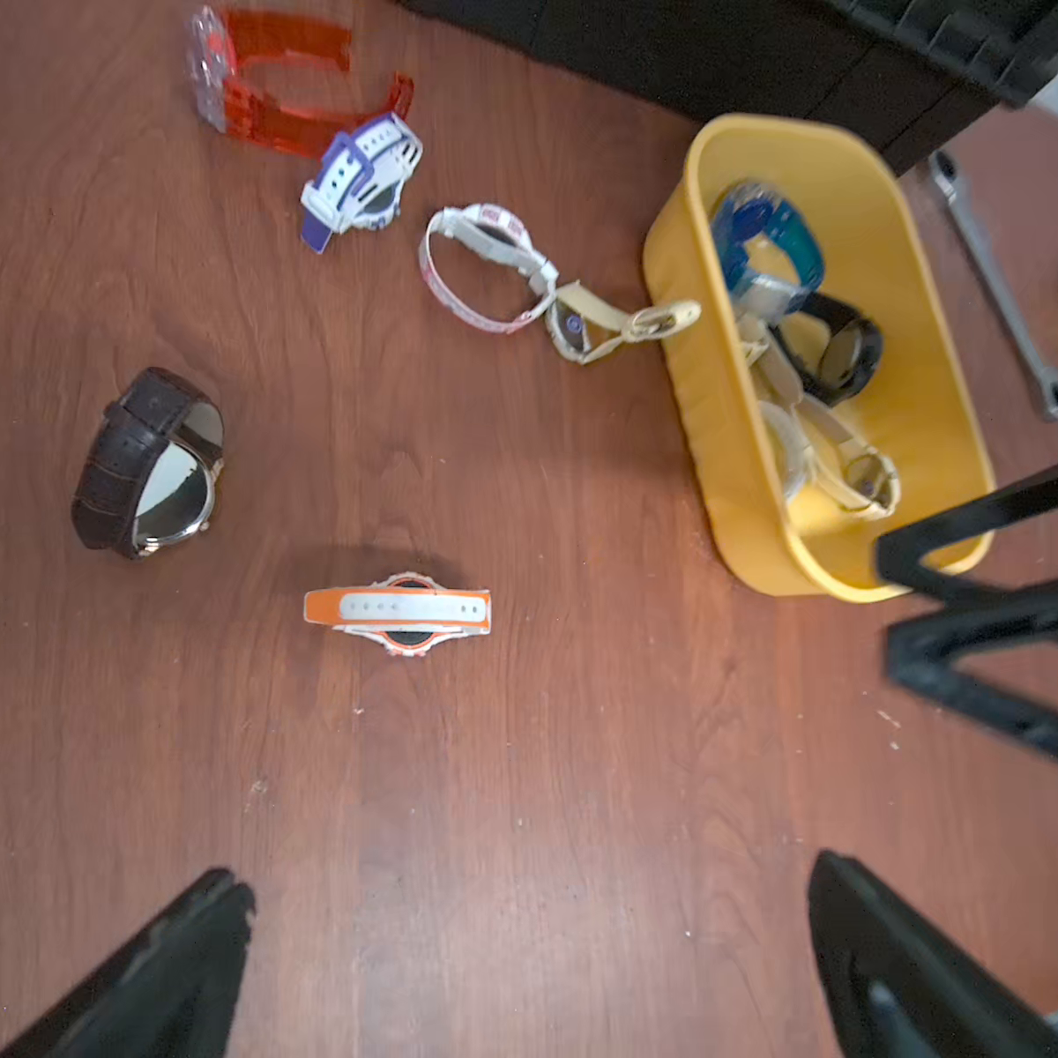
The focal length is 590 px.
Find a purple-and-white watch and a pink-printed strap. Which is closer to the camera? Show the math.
Purple-and-white watch: at (358, 179), depth ≈ 26.1 cm
Pink-printed strap: at (486, 265), depth ≈ 31.4 cm
Comparison: 26.1 < 31.4
Closer: purple-and-white watch
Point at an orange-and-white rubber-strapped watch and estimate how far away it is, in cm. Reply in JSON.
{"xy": [400, 611], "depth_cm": 23.1}
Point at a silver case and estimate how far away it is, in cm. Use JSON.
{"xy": [146, 464], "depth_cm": 19.0}
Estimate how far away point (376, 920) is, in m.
0.241
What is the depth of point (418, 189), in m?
0.306
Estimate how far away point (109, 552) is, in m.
0.230
